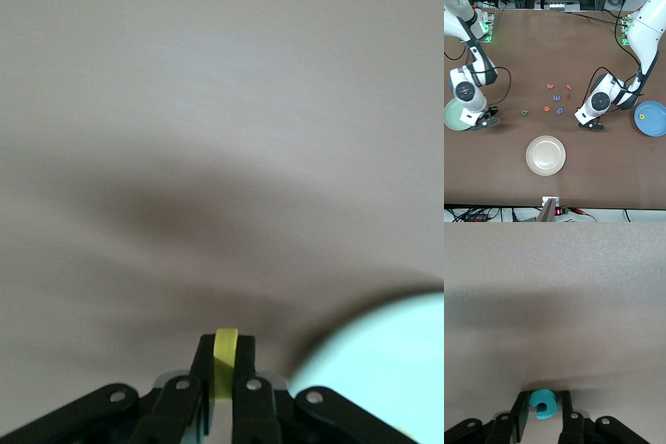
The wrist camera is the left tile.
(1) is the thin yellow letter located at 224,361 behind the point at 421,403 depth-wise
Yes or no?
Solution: no
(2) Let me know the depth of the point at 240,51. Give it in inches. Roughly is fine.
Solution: about 7 inches
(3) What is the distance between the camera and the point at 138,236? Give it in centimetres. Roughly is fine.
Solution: about 20 centimetres
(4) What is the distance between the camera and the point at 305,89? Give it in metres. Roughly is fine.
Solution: about 0.19 metres
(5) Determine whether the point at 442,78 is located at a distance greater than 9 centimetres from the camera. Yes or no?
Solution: yes
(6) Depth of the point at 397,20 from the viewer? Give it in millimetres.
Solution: about 181 millimetres
